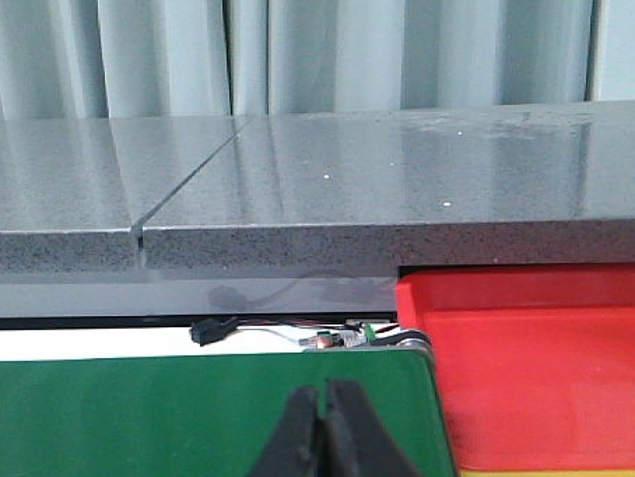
Estimate the camera's range to the point at column 102, row 465. [centimeters] Number only.
32.7
quick q: the point at column 416, row 368 farther from cam than the point at column 113, row 90?
nope
What is the depth value of the point at column 336, row 45 in centimeters? Number only.
116.9
Hey, which is nearer the camera, the point at column 534, row 196 or the point at column 102, row 67?
point at column 534, row 196
How far back from the lens is the point at column 228, row 7 in centimeters? Number only.
113.8
